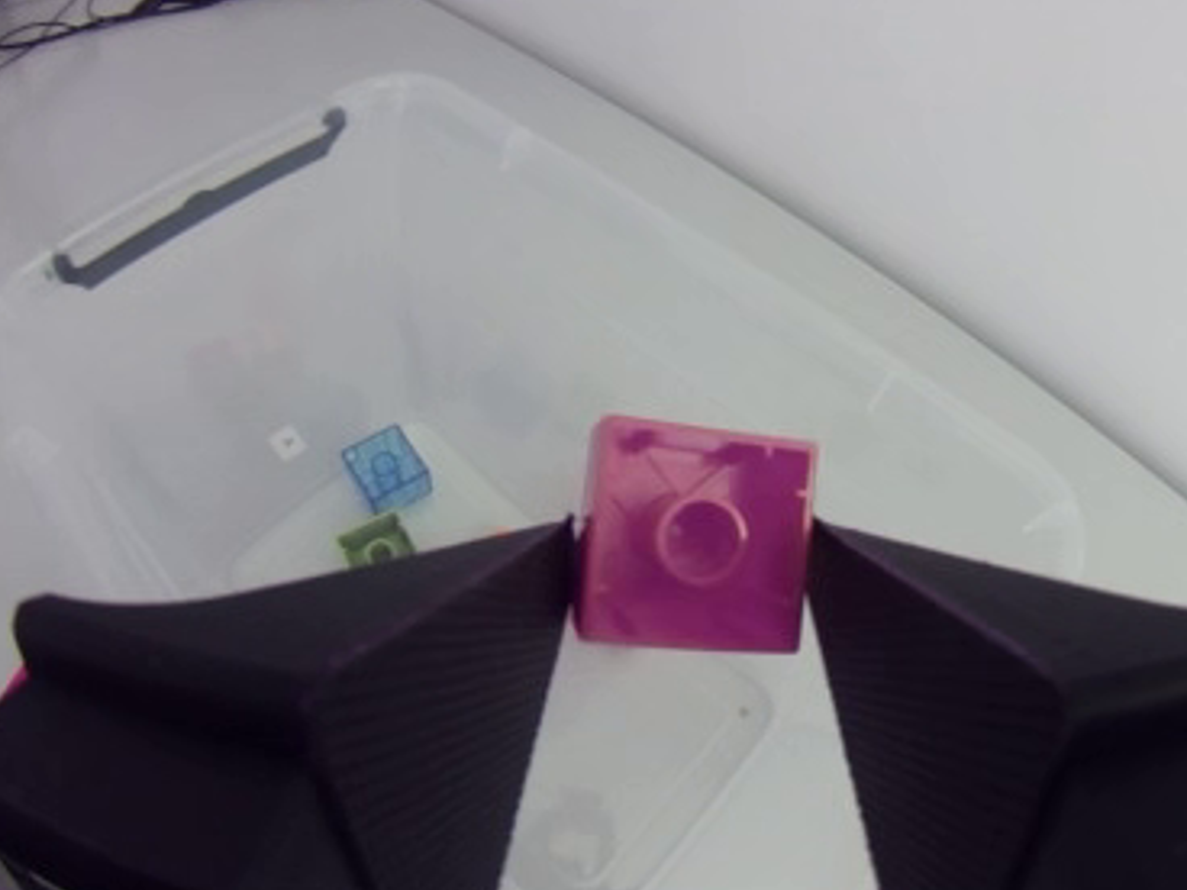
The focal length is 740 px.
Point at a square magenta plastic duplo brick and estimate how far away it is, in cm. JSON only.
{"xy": [698, 491], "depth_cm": 12.1}
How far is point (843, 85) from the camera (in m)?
0.468
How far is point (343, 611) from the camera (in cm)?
6.6
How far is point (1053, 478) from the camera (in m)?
0.177
